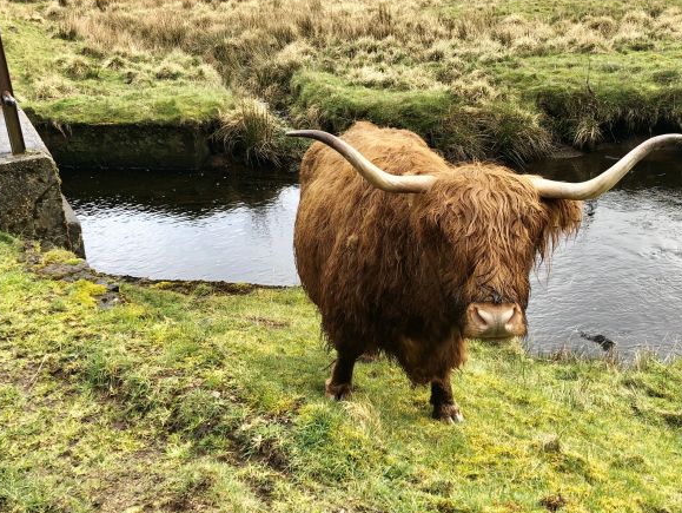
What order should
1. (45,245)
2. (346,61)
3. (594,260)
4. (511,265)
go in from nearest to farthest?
(511,265) < (45,245) < (594,260) < (346,61)

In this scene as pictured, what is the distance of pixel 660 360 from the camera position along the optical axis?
6882 millimetres

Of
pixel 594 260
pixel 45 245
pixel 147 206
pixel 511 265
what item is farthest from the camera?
pixel 147 206

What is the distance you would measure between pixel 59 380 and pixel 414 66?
13237 mm

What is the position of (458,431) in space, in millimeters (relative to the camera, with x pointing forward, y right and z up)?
(4109, 701, -1028)

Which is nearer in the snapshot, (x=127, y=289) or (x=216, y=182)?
(x=127, y=289)

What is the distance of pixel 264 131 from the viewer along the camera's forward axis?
13163mm

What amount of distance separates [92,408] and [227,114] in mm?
10264

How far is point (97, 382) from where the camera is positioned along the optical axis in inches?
158

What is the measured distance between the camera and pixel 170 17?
794 inches

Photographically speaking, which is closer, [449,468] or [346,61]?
[449,468]

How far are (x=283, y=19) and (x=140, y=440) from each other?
696 inches

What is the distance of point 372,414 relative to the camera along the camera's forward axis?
4.04 m

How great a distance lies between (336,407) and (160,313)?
1.85 meters

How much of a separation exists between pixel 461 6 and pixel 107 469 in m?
20.2

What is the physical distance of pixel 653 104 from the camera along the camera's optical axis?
42.4 feet

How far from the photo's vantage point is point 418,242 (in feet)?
11.8

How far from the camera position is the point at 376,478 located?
10.8ft

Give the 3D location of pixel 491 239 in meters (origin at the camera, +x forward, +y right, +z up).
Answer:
(3.21, 0.71, 0.08)

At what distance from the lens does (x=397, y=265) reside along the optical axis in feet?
12.6

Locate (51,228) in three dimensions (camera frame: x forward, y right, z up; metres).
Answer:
(6.16, -2.49, 0.25)

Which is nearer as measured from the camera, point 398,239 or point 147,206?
point 398,239

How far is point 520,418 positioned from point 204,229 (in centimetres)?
723
